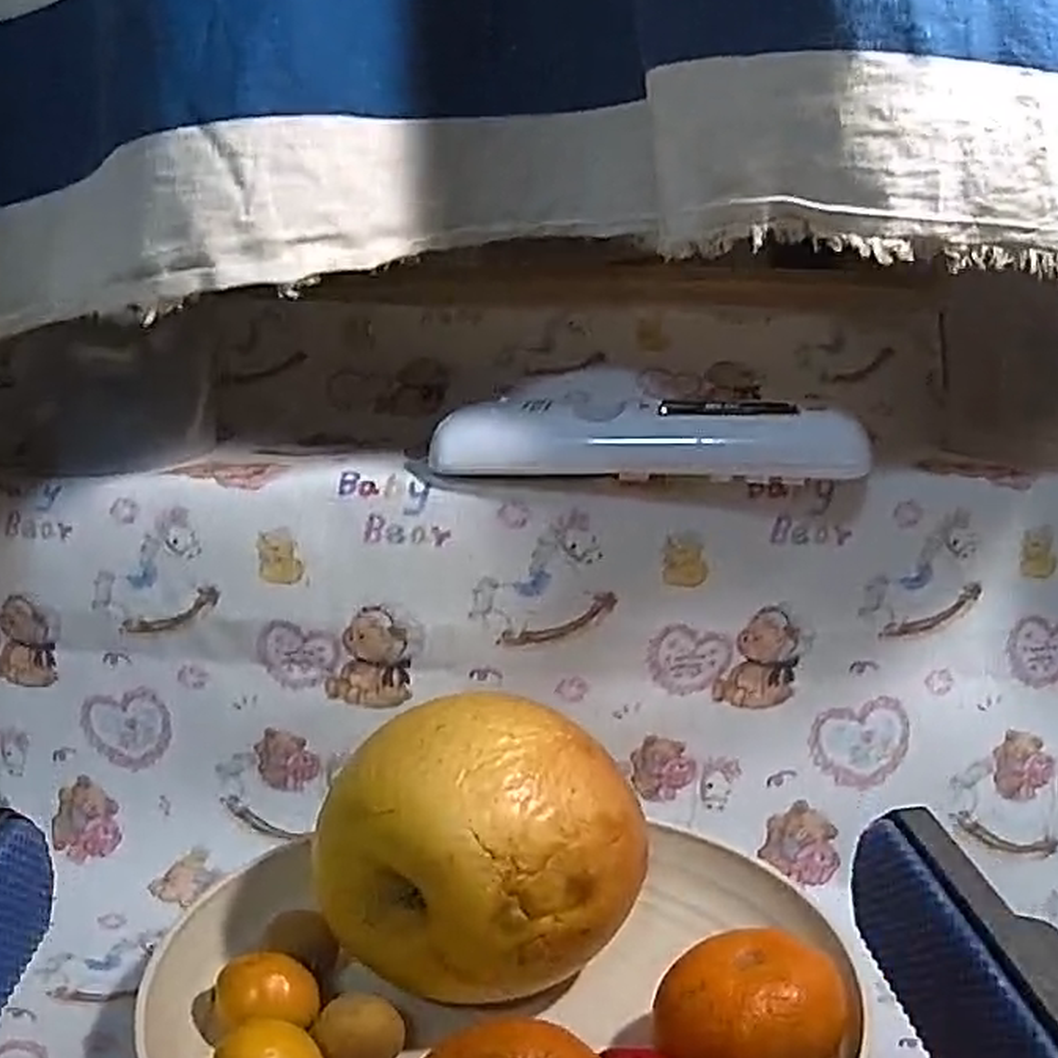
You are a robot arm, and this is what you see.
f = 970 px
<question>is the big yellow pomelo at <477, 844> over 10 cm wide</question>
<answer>Nope</answer>
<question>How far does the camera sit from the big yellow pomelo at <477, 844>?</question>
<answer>22.5 cm</answer>
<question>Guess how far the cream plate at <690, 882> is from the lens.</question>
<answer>29.5 cm</answer>
